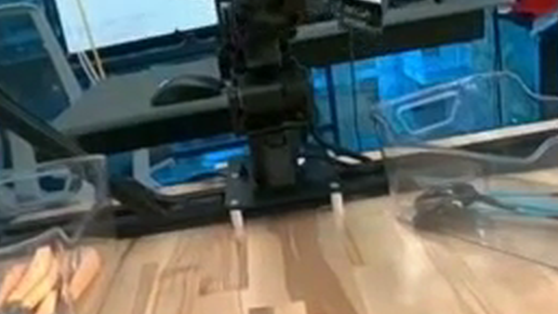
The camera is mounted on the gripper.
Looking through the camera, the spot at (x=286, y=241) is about 67.4 centimetres away.
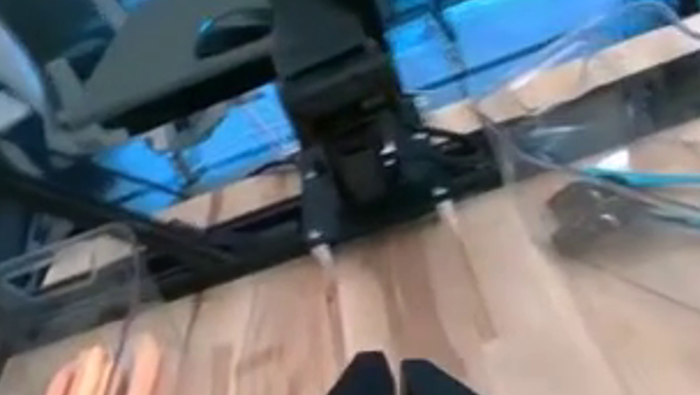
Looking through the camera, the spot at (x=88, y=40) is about 212.0 centimetres away.
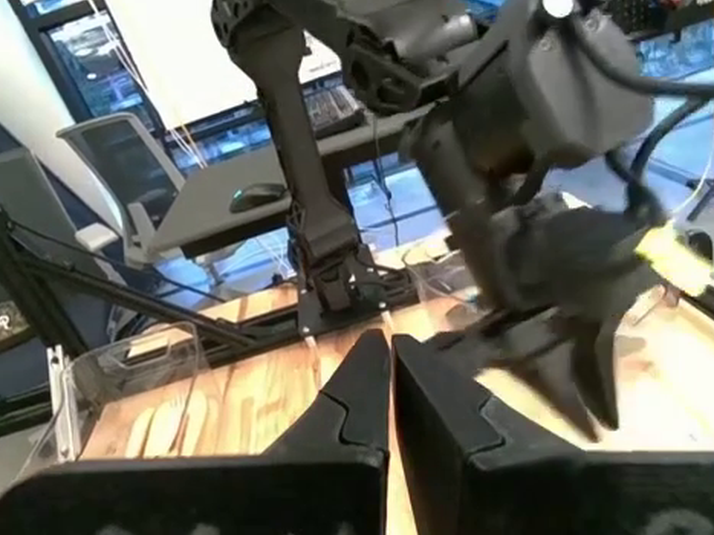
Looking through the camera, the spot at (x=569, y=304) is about 25.7 centimetres away.
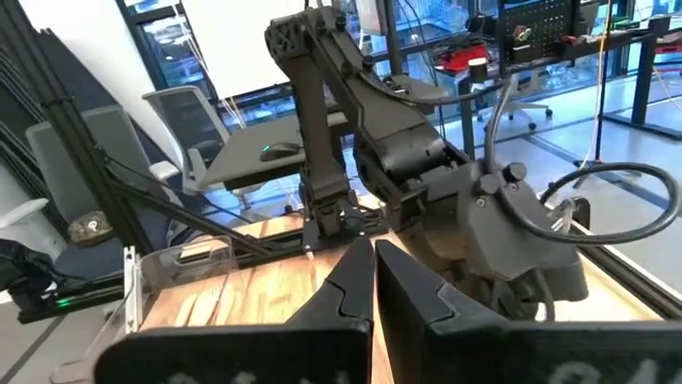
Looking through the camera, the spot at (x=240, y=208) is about 283.0 centimetres away.
